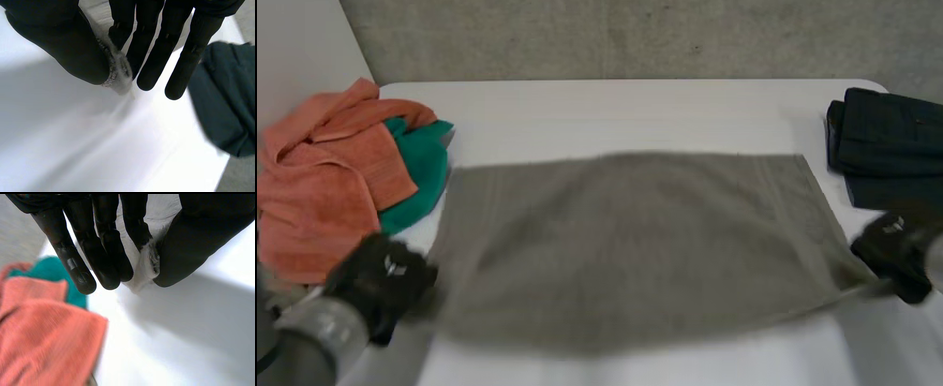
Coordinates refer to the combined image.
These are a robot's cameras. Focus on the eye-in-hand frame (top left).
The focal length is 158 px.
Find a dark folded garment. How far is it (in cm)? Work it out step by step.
Location: (227, 112)
Edge pixels: (221, 41), (221, 149)
Size in pixels = 149 - 41 = 108 px
Real size ≈ 21.2 cm
Distance = focal length × real size / size in pixels = 158 × 21.2 / 108 = 31.0 cm
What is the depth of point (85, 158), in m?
0.182
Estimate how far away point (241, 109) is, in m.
0.292
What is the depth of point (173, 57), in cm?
30.5
